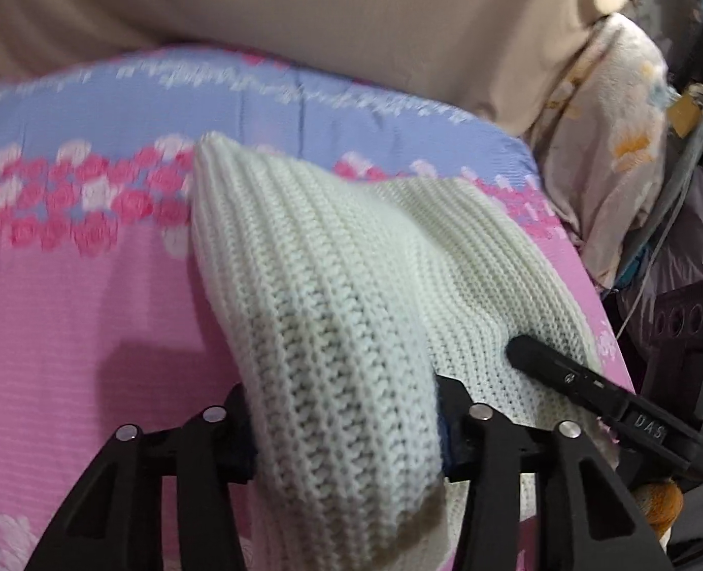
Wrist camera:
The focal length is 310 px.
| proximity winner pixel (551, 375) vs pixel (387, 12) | pixel (551, 375) |
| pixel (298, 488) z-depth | 7cm |
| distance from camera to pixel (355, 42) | 36cm |
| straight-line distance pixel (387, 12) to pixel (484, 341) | 45cm |
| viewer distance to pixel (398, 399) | 8cm |
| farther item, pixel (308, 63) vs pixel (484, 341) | pixel (308, 63) |
